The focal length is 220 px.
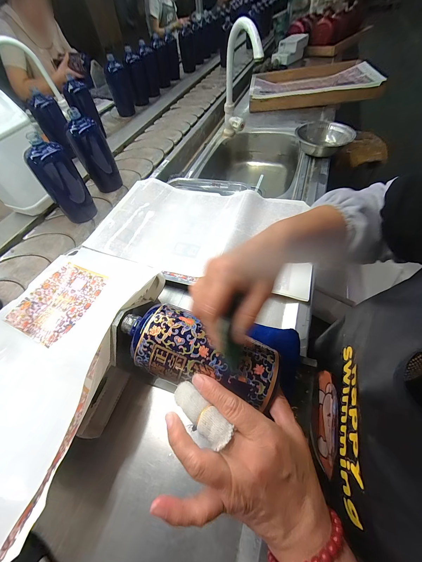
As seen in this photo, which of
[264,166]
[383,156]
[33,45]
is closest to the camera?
[264,166]

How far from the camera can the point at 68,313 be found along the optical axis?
1.263 feet

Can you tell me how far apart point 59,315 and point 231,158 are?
2.696 ft

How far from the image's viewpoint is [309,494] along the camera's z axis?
175mm

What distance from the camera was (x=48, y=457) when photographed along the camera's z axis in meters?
0.239

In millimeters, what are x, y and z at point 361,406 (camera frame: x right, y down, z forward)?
(117, 97, 168)

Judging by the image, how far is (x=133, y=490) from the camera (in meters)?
0.272

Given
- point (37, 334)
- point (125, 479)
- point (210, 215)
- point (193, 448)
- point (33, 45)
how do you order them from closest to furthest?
point (193, 448), point (125, 479), point (37, 334), point (210, 215), point (33, 45)

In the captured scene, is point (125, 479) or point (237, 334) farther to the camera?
point (125, 479)

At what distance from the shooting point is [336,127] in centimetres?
68.2

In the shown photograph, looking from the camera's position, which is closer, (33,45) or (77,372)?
(77,372)

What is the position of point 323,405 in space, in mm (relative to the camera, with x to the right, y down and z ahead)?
(157, 175, 305)

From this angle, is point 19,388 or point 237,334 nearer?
point 237,334

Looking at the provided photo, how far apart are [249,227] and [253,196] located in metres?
0.108

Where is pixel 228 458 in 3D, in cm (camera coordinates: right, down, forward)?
(1.4, 14.4, 17.6)

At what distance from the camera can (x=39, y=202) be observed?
54.7 centimetres

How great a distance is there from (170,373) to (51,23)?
2.078m

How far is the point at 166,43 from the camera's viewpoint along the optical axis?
3.758 feet

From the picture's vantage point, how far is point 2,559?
0.190 meters

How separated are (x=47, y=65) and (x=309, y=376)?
2.046m

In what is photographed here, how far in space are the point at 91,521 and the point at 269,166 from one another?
101.1 cm

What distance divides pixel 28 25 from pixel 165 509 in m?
2.183

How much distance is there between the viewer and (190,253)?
1.599 ft
